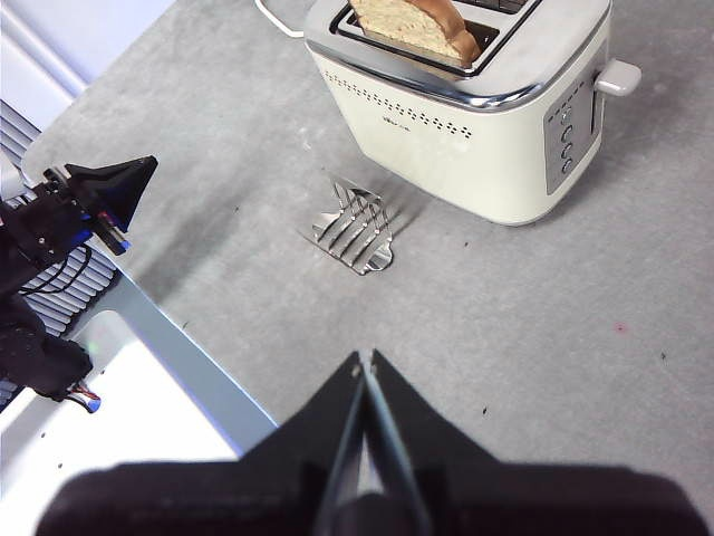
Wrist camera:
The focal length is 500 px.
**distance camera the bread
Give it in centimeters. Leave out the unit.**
36

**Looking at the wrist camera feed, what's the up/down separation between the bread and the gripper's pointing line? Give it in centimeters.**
10 up

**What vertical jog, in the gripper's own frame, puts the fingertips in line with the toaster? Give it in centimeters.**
3 up

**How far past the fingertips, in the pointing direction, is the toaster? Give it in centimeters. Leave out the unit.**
28

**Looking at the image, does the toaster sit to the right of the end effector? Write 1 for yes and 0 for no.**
1

